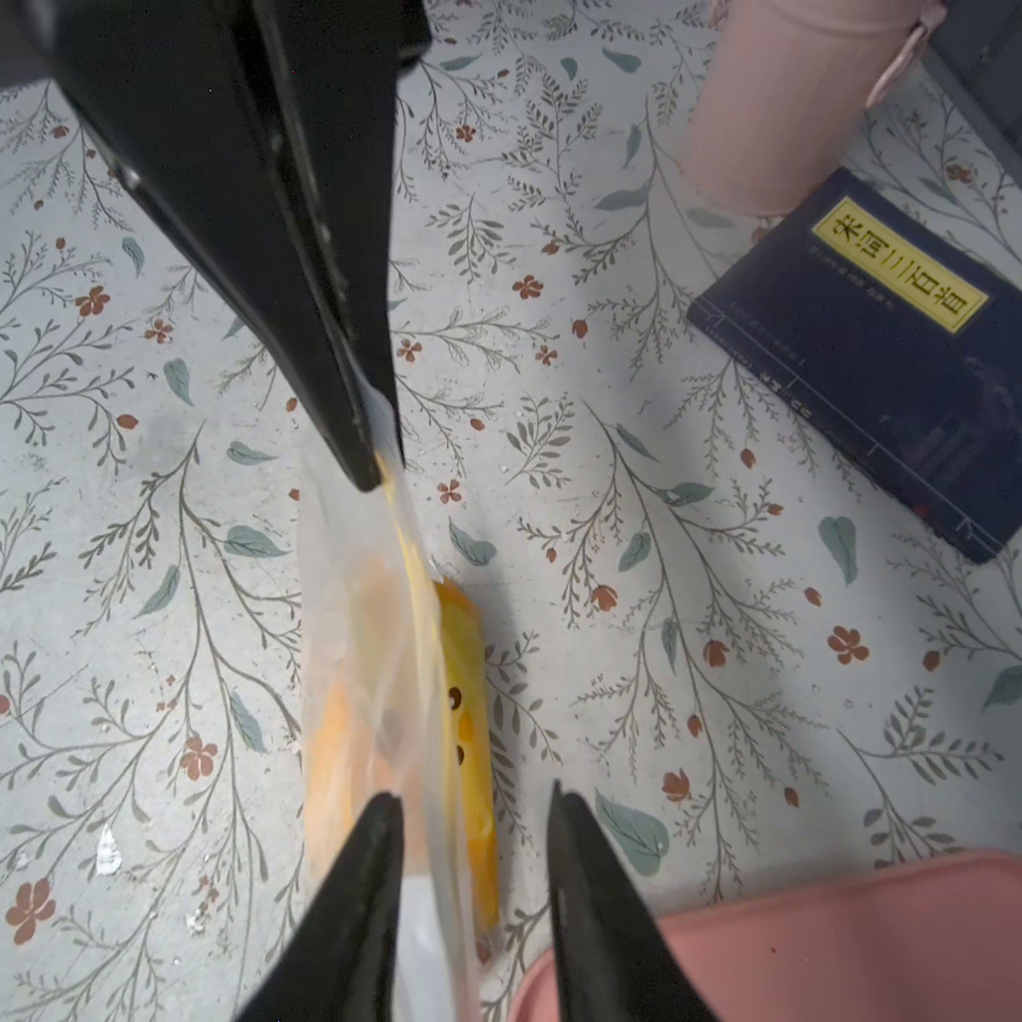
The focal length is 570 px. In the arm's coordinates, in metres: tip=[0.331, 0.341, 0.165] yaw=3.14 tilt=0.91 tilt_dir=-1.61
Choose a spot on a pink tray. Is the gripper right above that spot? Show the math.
Pink tray: pixel (952, 938)
Going straight down, the gripper lands at: (470, 811)
Error right in the picture ≈ 0.179 m
Error up in the picture ≈ -0.039 m
Picture right, in the arm's axes = (cos(yaw), sin(yaw)) = (cos(3.14), sin(3.14)) = (-1.000, 0.002)
Picture up, in the arm's axes = (-sin(yaw), cos(yaw)) = (-0.002, -1.000)
Move = error right · picture right + error up · picture up = 0.179 · (-1.000, 0.002) + (-0.039) · (-0.002, -1.000) = (-0.179, 0.039) m
New position = tip + move = (0.331, 0.341) + (-0.179, 0.039) = (0.152, 0.380) m
Length of the move = √((-0.179)² + 0.039²) = 0.183 m
Lined up (within 0.02 m)? 0.183 ≥ 0.02, so no
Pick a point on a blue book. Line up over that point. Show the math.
Blue book: pixel (952, 385)
Going straight down, the gripper lands at: (470, 811)
Error right in the picture ≈ 0.237 m
Error up in the picture ≈ 0.177 m
Picture right, in the arm's axes = (cos(yaw), sin(yaw)) = (cos(3.14), sin(3.14)) = (-1.000, 0.002)
Picture up, in the arm's axes = (-sin(yaw), cos(yaw)) = (-0.002, -1.000)
Move = error right · picture right + error up · picture up = 0.237 · (-1.000, 0.002) + 0.177 · (-0.002, -1.000) = (-0.237, -0.177) m
New position = tip + move = (0.331, 0.341) + (-0.237, -0.177) = (0.094, 0.164) m
Length of the move = √((-0.237)² + (-0.177)²) = 0.296 m
Lined up to begin with (within 0.02 m)? 0.296 ≥ 0.02, so no
